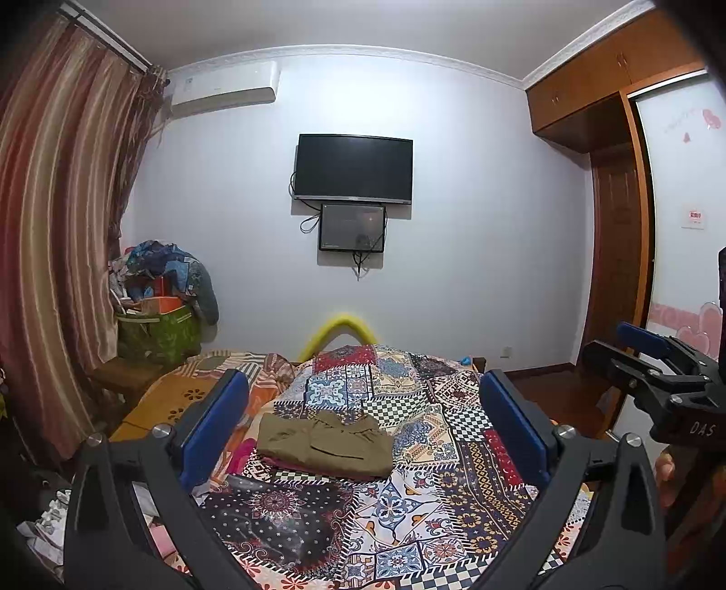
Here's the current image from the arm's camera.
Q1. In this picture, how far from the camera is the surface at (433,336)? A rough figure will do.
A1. 189 cm.

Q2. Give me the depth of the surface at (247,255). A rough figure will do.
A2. 169 cm.

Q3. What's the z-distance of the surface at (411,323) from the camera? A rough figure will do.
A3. 186 cm.

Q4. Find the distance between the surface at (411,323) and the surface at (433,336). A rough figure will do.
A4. 19 cm.

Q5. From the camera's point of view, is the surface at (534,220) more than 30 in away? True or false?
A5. True.

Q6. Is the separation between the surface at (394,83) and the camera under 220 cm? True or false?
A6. True.

